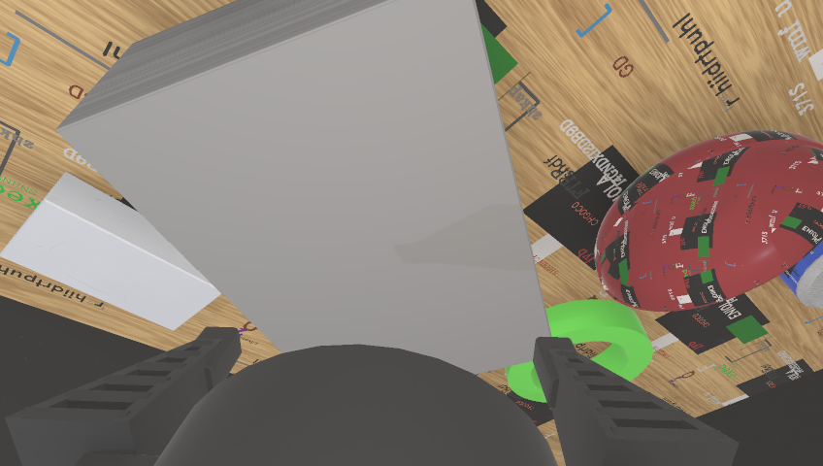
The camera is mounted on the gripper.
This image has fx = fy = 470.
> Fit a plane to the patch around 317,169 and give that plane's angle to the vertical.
90°
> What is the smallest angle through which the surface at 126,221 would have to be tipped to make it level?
90°
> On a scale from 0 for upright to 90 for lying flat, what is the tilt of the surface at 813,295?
89°
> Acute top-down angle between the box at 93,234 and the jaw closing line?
49°
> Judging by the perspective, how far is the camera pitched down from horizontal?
46°
